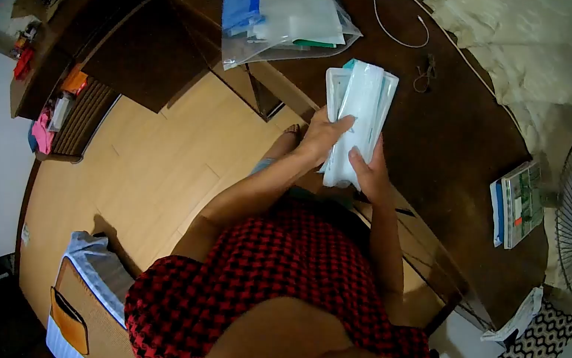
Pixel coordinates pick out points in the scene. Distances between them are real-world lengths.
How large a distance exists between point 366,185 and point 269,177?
0.162m

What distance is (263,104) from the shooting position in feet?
3.585

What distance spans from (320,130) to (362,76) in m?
0.118

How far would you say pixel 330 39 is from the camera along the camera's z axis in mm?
418

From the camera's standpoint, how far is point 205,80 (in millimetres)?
1120

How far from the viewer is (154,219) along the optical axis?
47.28 inches

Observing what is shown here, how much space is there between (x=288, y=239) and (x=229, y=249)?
3.32 inches

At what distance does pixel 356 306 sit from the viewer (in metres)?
0.240

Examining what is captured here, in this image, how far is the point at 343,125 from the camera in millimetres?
363

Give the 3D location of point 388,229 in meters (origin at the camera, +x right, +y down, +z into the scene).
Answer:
(0.178, 0.087, 0.366)

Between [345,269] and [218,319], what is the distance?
0.615 ft

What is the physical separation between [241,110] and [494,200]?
1.149 meters

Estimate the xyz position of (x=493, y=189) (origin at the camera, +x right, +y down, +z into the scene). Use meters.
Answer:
(0.591, 0.026, 0.453)

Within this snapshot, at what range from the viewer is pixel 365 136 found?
0.376m

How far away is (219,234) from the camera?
30.7 centimetres

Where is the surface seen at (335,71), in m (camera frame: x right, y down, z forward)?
(0.077, -0.172, 0.332)

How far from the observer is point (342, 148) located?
1.333 ft
